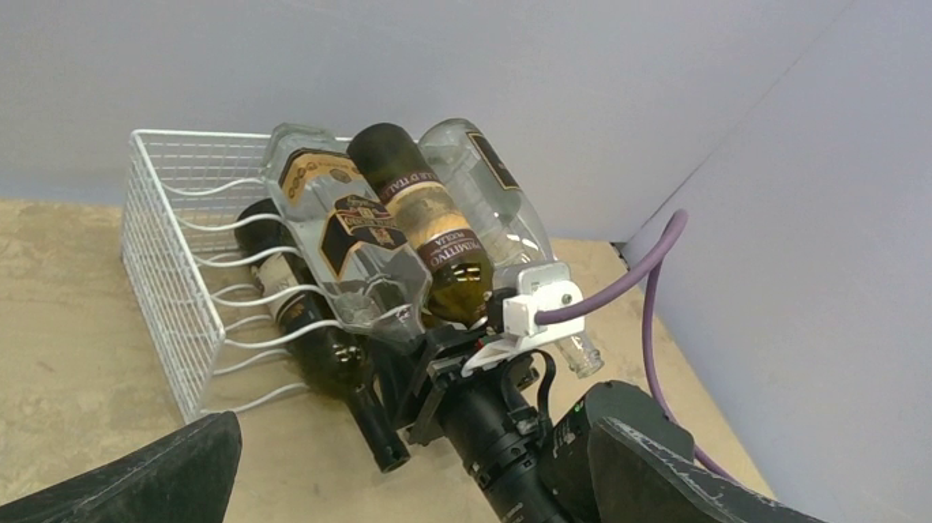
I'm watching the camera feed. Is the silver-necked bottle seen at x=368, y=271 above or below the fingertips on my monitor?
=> above
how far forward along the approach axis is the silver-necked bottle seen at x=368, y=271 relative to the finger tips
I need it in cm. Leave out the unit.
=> 25.1
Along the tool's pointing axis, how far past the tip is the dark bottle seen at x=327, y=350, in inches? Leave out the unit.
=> 10.0
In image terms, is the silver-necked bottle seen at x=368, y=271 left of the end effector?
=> yes
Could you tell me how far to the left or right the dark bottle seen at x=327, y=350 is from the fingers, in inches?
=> left by 3.7
